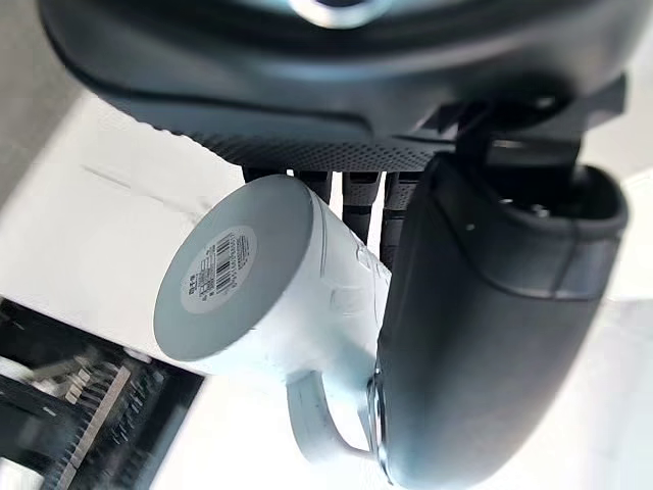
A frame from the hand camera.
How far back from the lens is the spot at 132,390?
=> Maybe 32.8 in.
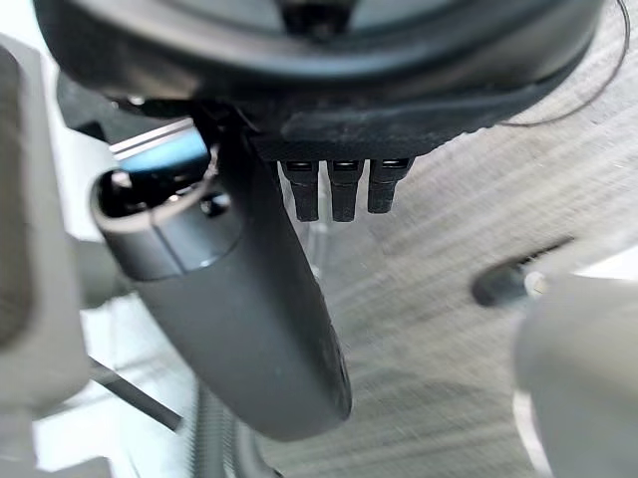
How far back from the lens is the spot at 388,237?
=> Maybe 25.6 in.
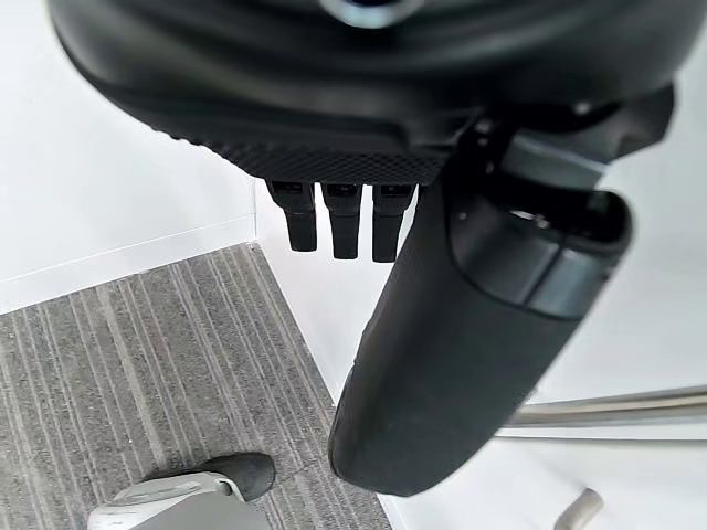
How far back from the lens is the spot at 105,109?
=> Maybe 12.6 in.
